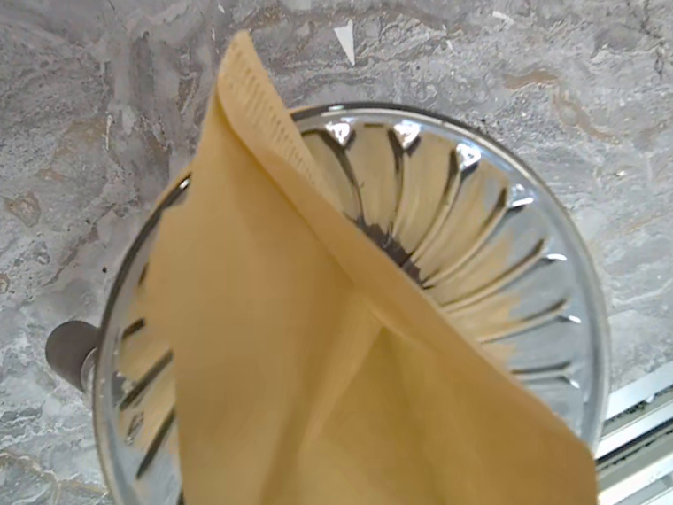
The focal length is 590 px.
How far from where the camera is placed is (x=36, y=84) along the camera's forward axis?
0.272 metres

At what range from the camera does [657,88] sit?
1.052 ft

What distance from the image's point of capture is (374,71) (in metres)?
0.295

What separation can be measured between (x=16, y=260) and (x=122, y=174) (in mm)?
60

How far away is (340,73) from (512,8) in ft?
0.319

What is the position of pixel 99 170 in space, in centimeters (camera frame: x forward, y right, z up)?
(28.1, -11.1, 3.6)

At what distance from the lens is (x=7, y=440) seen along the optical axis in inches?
11.37

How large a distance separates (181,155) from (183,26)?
0.057 metres

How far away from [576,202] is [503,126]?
0.189 ft

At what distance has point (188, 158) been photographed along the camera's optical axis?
0.286m

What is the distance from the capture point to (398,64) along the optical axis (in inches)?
11.70

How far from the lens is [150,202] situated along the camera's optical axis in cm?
28.6

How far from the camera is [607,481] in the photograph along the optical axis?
0.343 metres

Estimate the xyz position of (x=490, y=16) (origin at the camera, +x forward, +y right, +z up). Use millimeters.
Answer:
(302, 80, 115)

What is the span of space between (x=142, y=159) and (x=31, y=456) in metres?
0.142

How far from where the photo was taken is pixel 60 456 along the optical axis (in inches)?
11.55

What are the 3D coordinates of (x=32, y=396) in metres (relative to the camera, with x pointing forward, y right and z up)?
(0.288, -0.144, -0.063)

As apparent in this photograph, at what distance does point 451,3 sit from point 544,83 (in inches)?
2.51
